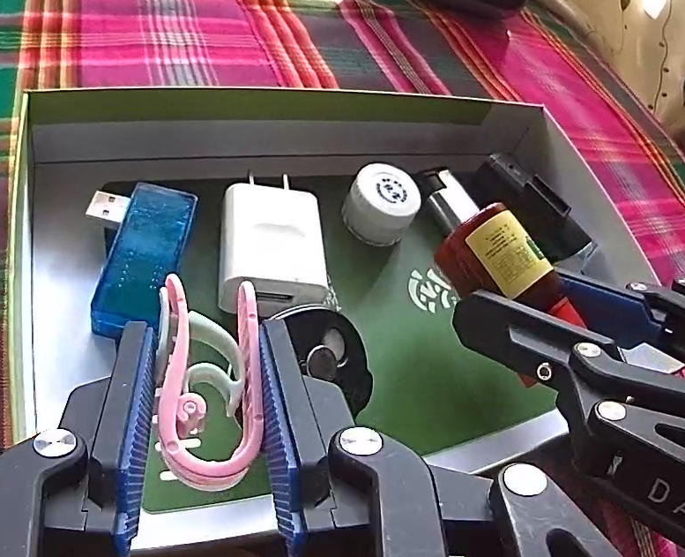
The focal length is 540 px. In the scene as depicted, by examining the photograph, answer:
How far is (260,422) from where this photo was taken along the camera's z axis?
10.9 cm

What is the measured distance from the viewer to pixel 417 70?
0.308 meters

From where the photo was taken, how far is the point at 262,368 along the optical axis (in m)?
0.109

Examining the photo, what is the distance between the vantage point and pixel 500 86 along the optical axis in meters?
0.335

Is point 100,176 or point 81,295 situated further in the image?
point 100,176

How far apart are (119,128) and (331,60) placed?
0.146 m

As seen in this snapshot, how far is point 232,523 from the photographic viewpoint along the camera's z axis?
135 millimetres

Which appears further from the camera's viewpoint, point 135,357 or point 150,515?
point 150,515

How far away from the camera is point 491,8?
38.7 centimetres

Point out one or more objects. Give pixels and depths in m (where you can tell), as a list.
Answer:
- green-rimmed tray (246, 108): 0.190 m
- bottle (497, 260): 0.169 m
- white charger (272, 247): 0.167 m
- white round cap (380, 200): 0.198 m
- pink clip-like hook (202, 393)
- blue USB stick (145, 269): 0.151 m

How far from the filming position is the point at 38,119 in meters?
0.160

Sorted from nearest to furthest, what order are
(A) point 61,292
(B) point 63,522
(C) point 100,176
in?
(B) point 63,522 → (A) point 61,292 → (C) point 100,176

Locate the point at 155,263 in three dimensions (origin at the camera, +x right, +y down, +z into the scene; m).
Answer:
(-0.055, -0.004, 0.154)

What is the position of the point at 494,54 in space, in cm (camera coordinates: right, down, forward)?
(11.8, -15.5, 36.4)

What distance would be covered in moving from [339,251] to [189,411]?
10.1 centimetres

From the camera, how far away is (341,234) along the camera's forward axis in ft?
0.682

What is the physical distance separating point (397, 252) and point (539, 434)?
0.296ft

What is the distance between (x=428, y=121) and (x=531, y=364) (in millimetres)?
127
